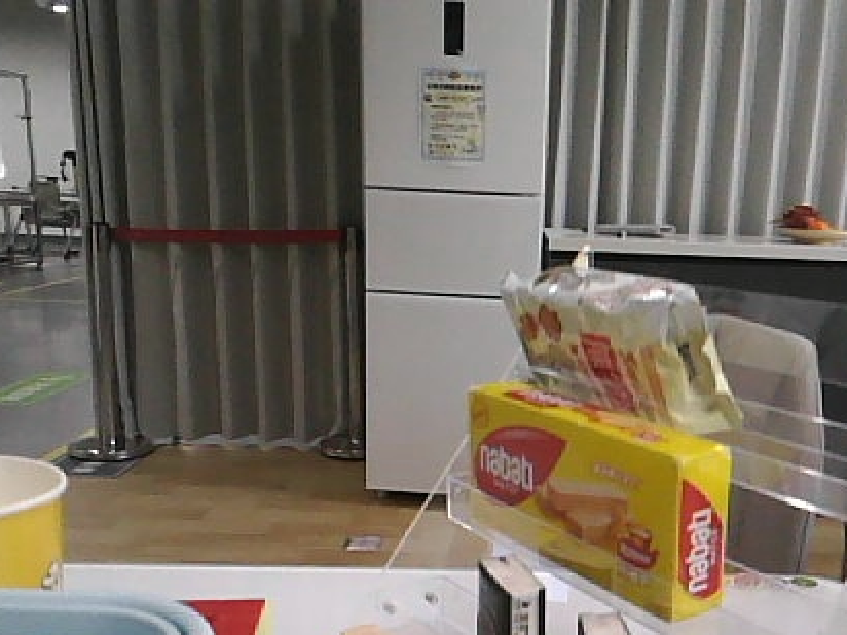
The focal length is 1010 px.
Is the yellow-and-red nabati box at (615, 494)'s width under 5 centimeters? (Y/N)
N
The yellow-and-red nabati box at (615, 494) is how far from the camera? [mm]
The yellow-and-red nabati box at (615, 494) sits about 544 millimeters away.
